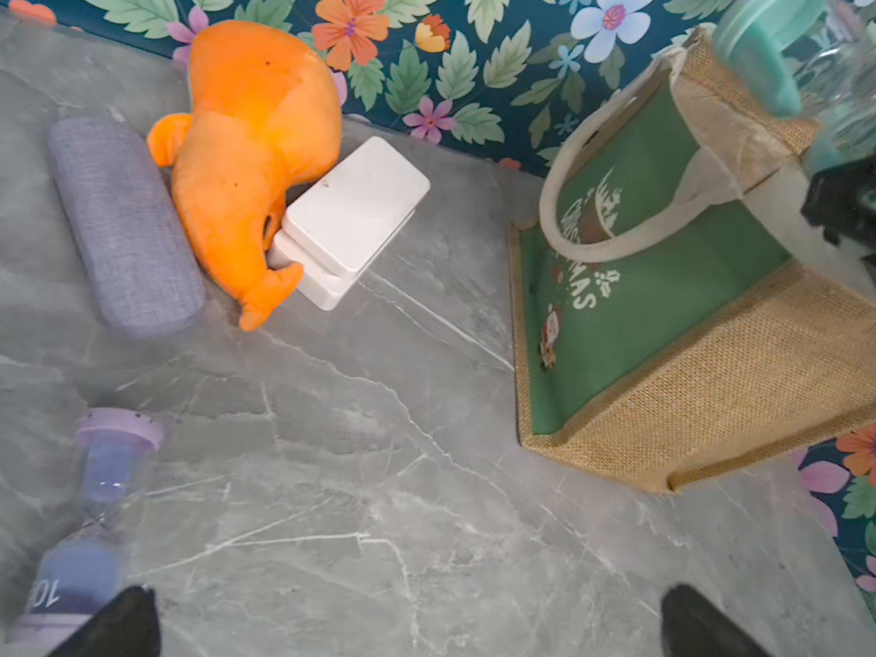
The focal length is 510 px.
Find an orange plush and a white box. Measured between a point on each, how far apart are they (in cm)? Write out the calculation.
Orange plush: pixel (256, 134), depth ~ 36.0 cm
White box: pixel (355, 206), depth ~ 39.5 cm
Offset in the image plane ~ 7.7 cm
Depth offset = 39.5 - 36.0 = 3.5 cm
Total distance = sqrt(offset in the image plane**2 + depth offset**2) = sqrt(7.7**2 + 3.5**2) = 8.5 cm
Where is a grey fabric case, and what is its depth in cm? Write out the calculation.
Pixel: (124, 230)
Edges: (84, 117), (165, 334)
Size in pixels = sqrt((165 - 84)**2 + (334 - 117)**2) = 232 px
Actual size ~ 15.5 cm
Depth = focal length * actual size / size in pixels = 510 * 15.5 / 232 = 34.1 cm
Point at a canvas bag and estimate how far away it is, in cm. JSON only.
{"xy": [739, 366], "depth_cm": 32.6}
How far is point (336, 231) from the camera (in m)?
0.375
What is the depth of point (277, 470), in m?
0.328
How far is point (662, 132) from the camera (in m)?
0.347
